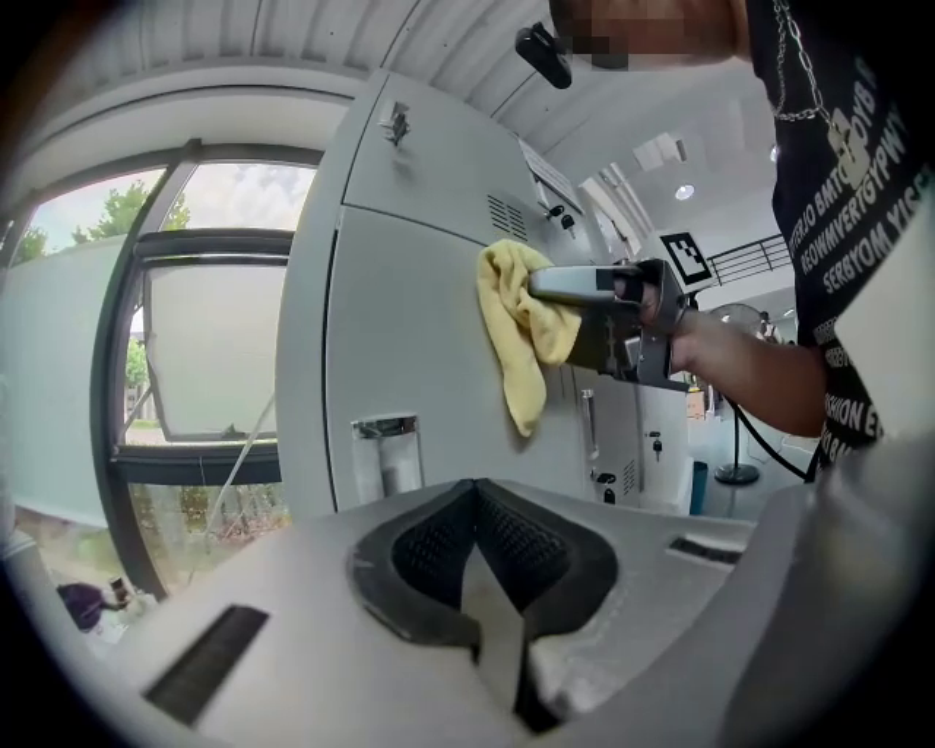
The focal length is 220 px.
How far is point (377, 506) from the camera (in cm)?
7.4
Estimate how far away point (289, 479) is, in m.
0.105
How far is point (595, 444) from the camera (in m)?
0.304
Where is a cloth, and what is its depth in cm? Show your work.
Location: (528, 327)
Endpoints: (493, 344), (579, 320)
Size in pixels = √((579 - 493)² + (344 - 320)²) = 89 px
Physical size ≈ 8.2 cm
Depth = focal length × physical size / size in pixels = 220 × 8.2 / 89 = 20.3 cm
